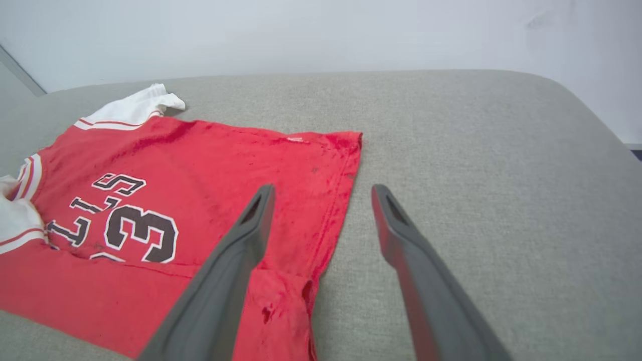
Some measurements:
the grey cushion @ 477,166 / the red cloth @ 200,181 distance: 28.7 centimeters
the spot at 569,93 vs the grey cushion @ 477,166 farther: the spot at 569,93
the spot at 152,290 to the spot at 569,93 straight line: 57.6 centimeters
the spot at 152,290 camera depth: 19.1 centimeters
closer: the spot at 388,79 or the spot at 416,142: the spot at 416,142
